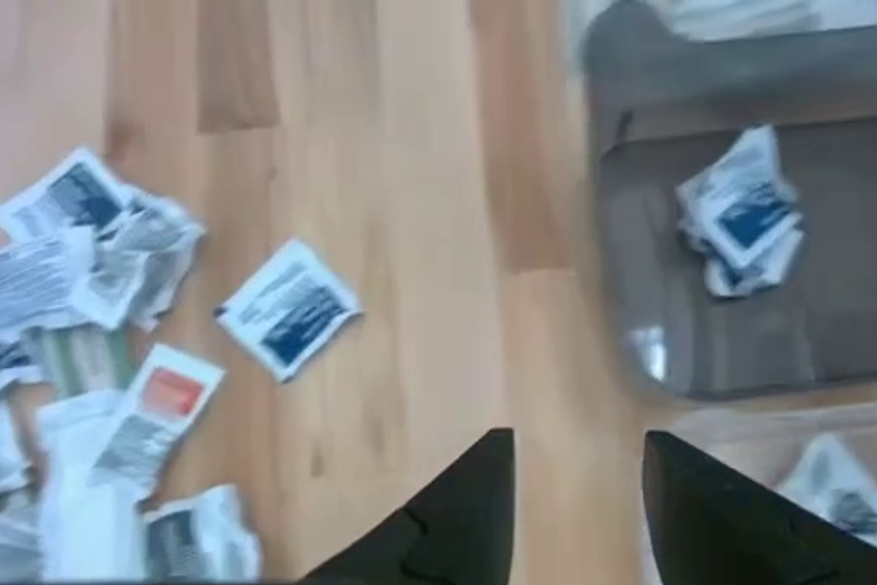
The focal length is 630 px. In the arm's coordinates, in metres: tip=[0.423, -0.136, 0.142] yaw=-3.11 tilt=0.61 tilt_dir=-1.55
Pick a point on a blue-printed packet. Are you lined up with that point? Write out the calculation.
Blue-printed packet: at (292, 305)
Where the gripper would land if it went straight down: (545, 485)
Error right in the image ≈ -0.108 m
Error up in the image ≈ 0.075 m
Image right, in the arm's axes = (cos(yaw), sin(yaw)) = (cos(-3.11), sin(-3.11)) = (-1.000, -0.032)
Image up, in the arm's axes = (-sin(yaw), cos(yaw)) = (0.032, -1.000)
Move = error right × image right + error up × image up = -0.108 × (-1.000, -0.032) + 0.075 × (0.032, -1.000) = (0.110, -0.072) m
Goal = tip + move = (0.423, -0.136) + (0.110, -0.072) = (0.533, -0.208) m
Distance to move = √(0.110² + (-0.072)²) = 0.131 m
Lined up (within 0.02 m)? 0.131 ≥ 0.02, so no
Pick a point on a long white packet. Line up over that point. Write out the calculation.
Long white packet: at (177, 380)
Where the gripper would land if it went straight down: (545, 485)
Error right in the image ≈ -0.153 m
Error up in the image ≈ 0.042 m
Image right, in the arm's axes = (cos(yaw), sin(yaw)) = (cos(-3.11), sin(-3.11)) = (-1.000, -0.032)
Image up, in the arm's axes = (-sin(yaw), cos(yaw)) = (0.032, -1.000)
Move = error right × image right + error up × image up = -0.153 × (-1.000, -0.032) + 0.042 × (0.032, -1.000) = (0.154, -0.037) m
Goal = tip + move = (0.423, -0.136) + (0.154, -0.037) = (0.577, -0.173) m
Distance to move = √(0.154² + (-0.037)²) = 0.158 m
Already lined up (within 0.02 m)? 0.158 ≥ 0.02, so no
